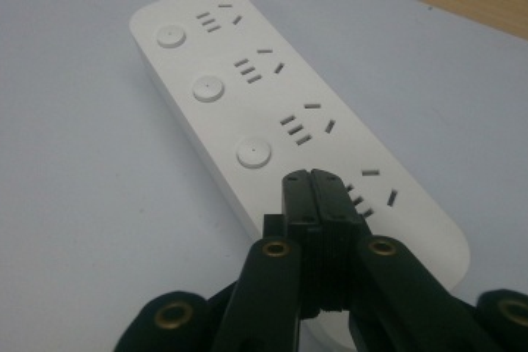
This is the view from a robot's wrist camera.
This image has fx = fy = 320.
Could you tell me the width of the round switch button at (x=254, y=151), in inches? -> 0.6
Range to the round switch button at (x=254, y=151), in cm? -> 13.6
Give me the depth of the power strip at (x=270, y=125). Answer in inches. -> 5.7
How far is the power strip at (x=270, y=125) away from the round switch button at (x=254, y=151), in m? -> 0.016
